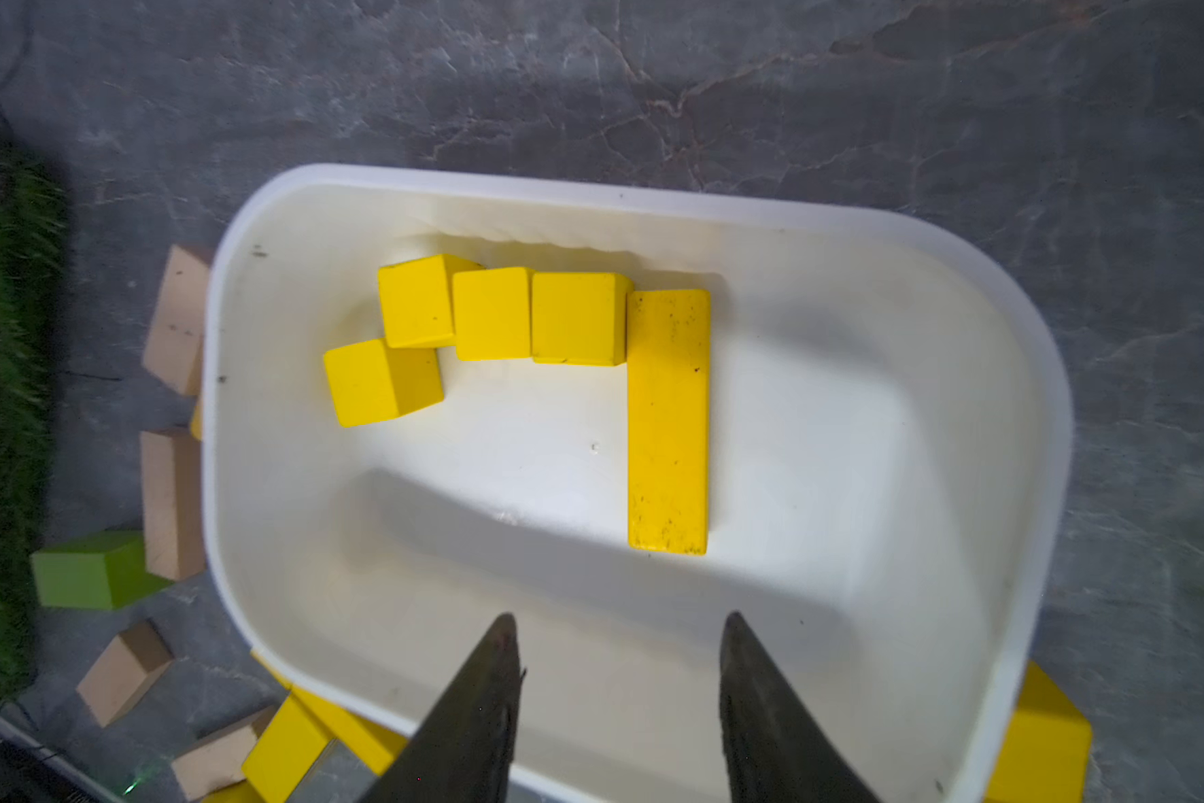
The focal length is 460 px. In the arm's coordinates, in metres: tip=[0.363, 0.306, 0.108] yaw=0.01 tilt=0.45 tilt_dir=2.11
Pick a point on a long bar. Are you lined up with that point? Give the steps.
Long bar: at (667, 417)
Where the gripper would land: (667, 514)
Gap right in the picture ≈ -0.001 m
Gap up in the picture ≈ 0.034 m
Picture right, in the arm's axes = (cos(yaw), sin(yaw)) = (cos(0.01), sin(0.01)) = (1.000, 0.010)
Picture up, in the arm's axes = (-sin(yaw), cos(yaw)) = (-0.010, 1.000)
Move = gap right × picture right + gap up × picture up = -0.001 × (1.000, 0.010) + 0.034 × (-0.010, 1.000) = (-0.001, 0.034) m
Goal = tip + move = (0.363, 0.306) + (-0.001, 0.034) = (0.362, 0.340) m
Length of the move = √((-0.001)² + 0.034²) = 0.034 m
Lined up (within 0.02 m)? 0.034 ≥ 0.02, so no
